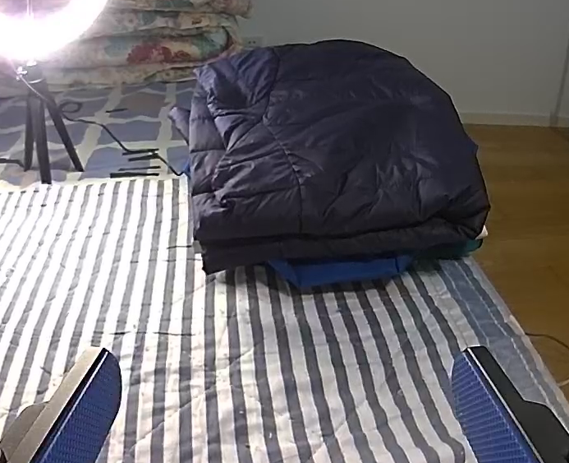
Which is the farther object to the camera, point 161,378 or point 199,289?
point 199,289

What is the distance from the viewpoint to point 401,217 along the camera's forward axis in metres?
0.410

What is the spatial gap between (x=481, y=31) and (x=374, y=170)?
63.68 inches

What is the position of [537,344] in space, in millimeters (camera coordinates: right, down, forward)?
(487, 221, 872)

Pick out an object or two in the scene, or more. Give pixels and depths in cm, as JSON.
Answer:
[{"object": "bright blue garment", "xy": [337, 269], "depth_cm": 45.9}, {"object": "black tripod", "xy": [38, 135], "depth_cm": 66.7}]

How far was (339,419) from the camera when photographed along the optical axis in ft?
1.171

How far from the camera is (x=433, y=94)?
520 millimetres

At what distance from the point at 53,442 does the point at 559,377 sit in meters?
0.922

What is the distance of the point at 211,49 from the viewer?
120.1 cm

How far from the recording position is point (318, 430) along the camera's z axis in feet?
1.146

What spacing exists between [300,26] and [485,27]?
0.724 meters

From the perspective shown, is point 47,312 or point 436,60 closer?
point 47,312

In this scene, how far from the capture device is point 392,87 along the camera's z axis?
1.766 ft

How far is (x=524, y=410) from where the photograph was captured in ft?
0.287

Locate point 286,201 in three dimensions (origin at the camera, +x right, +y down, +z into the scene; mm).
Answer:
(1, -24, 409)

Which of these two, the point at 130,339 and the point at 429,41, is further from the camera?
the point at 429,41

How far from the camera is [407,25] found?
1679 mm

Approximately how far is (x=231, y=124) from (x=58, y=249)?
260mm
